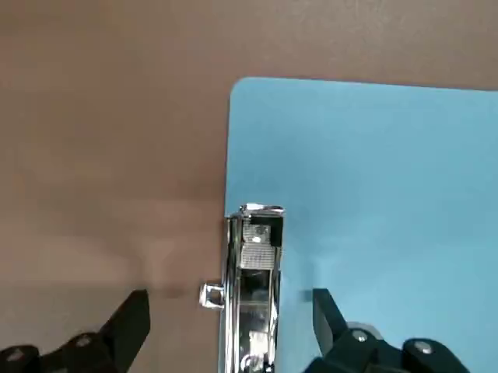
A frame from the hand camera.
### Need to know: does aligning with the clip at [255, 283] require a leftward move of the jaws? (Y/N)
N.

